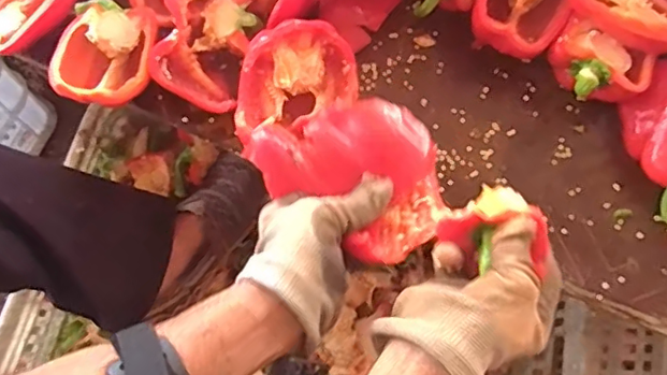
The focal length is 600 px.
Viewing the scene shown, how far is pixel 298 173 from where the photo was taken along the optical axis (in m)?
0.449

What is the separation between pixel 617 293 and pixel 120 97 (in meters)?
0.437

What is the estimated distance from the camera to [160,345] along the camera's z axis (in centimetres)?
33.9

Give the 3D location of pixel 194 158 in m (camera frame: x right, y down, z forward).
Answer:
(-0.145, -0.031, 0.617)

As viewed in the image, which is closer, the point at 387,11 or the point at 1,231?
the point at 1,231

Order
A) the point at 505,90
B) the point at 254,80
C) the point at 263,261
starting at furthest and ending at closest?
the point at 505,90, the point at 254,80, the point at 263,261

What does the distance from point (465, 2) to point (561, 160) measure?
0.534 feet

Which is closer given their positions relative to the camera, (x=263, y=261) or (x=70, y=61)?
(x=263, y=261)

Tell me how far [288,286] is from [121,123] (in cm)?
35.2

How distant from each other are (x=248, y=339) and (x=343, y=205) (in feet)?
0.381

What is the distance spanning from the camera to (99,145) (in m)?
0.593

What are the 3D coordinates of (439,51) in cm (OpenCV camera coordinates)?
(9.8, -12.8, 55.5)

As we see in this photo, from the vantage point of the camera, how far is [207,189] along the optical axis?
615mm

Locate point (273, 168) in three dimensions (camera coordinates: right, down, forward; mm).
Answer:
(-45, -15, 443)

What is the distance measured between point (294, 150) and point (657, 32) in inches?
12.19

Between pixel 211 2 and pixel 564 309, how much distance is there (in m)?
0.448

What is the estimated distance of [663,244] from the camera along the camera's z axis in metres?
0.517

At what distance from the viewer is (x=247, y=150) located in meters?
0.439

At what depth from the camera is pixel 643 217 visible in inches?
20.55

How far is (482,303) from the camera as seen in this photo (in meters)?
0.362

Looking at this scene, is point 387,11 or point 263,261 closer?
point 263,261

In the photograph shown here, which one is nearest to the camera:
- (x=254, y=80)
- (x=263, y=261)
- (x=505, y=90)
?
(x=263, y=261)

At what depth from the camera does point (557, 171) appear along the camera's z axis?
0.528m
